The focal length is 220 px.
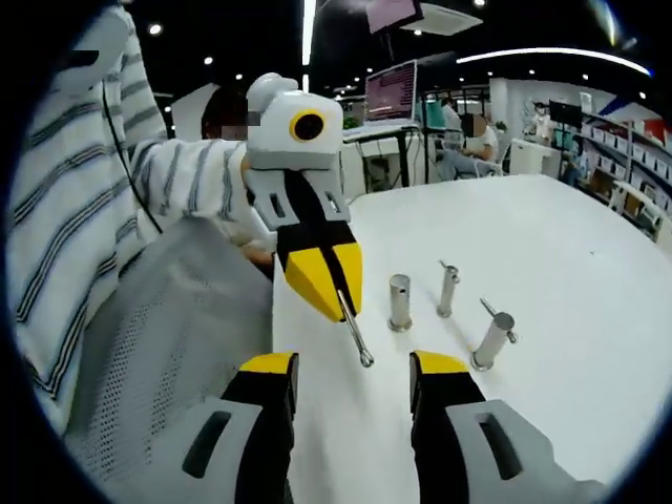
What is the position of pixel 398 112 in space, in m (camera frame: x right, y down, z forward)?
(0.176, -0.488, 0.635)

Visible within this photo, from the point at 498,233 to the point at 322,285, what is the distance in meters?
0.38

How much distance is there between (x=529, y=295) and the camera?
0.22m

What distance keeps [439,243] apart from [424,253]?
4.1 centimetres

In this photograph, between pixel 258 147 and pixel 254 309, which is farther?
pixel 254 309

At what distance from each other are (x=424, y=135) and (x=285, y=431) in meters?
2.07

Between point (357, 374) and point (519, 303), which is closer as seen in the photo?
point (357, 374)

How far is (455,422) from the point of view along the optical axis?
0.05 metres

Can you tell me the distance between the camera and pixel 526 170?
225.0cm

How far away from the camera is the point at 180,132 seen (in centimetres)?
276.4

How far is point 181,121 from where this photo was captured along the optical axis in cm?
266.5

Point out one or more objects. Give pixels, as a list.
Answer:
- mesh chair (179, 314)

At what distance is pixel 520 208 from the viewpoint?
42.8 centimetres

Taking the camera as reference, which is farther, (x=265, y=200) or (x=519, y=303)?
(x=519, y=303)

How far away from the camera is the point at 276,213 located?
0.498 ft

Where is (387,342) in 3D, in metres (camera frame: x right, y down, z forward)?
(0.043, 0.091, 0.216)

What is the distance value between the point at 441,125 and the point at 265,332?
1.93m

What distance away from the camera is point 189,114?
2.69m
